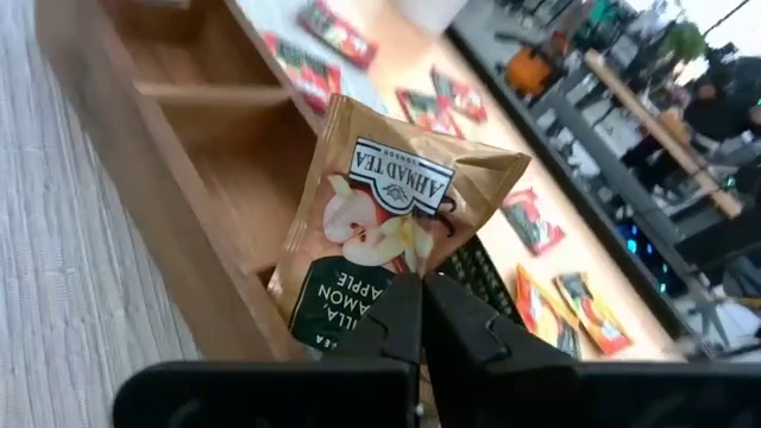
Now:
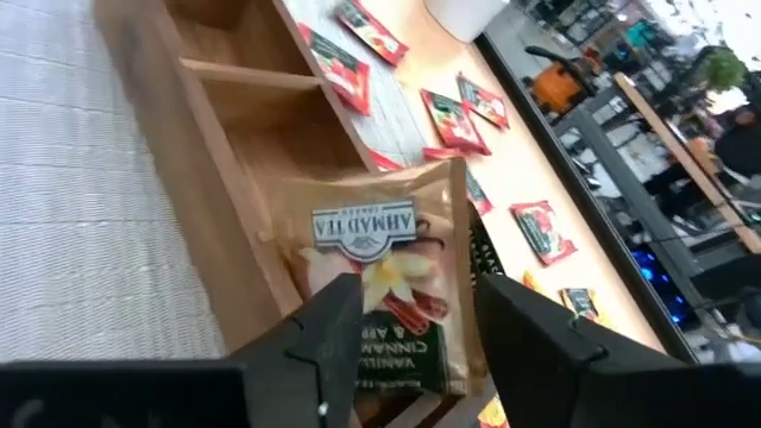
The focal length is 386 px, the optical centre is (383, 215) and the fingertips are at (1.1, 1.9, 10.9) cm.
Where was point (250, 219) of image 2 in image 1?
[227, 252]
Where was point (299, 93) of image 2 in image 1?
[268, 107]
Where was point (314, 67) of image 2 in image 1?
[282, 77]
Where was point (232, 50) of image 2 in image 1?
[195, 68]
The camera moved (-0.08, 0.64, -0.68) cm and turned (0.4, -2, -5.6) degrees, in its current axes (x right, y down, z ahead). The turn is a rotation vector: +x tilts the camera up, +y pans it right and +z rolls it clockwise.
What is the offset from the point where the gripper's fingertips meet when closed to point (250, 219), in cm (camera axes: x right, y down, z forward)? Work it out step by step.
In image 1: (227, 252)
Lens distortion: small
With the camera's turn undone = (227, 252) rotated by (-0.4, 2, 5.6) degrees = (239, 240)
Parallax in y = 240 − 219 = 21 px
Pixels from centre = 240 − 215 = 25 px
Depth = (focal length × move down − pixels from centre × move ahead) / parallax = (386 × 0.64 − 25 × (-0.68)) / 21 = (247.04 − (-17)) / 21 = 264.04 / 21 = 12.6 cm
Right of the camera = (x − centre x) × depth / focal length = (250 − 383) × 12.6 / 386 = -4.3 cm
Down from the camera = (y − centre y) × depth / focal length = (219 − 215) × 12.6 / 386 = 0.1 cm
From the fingertips = (right, down, depth) − fingertips = (-4.3, 0.1, 12.6) − (1.1, 1.9, 10.9) = (-5.4, -1.8, 1.7) cm
Between the fingers? no
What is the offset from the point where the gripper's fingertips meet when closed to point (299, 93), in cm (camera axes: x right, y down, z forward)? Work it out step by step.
In image 1: (268, 107)
Lens distortion: small
With the camera's turn undone = (268, 107) rotated by (-0.4, 2, 5.6) degrees = (294, 101)
Parallax in y = 101 − 93 = 8 px, too small to triangulate
Estimated depth ≈ 19.1 cm
Right of the camera = (x − centre x) × depth / focal length = (299 − 383) × 19.1 / 386 = -4.2 cm
Down from the camera = (y − centre y) × depth / focal length = (93 − 215) × 19.1 / 386 = -6.0 cm
From the fingertips = (right, down, depth) − fingertips = (-4.2, -6.0, 19.1) − (1.1, 1.9, 10.9) = (-5.3, -7.9, 8.2) cm
Between the fingers? no
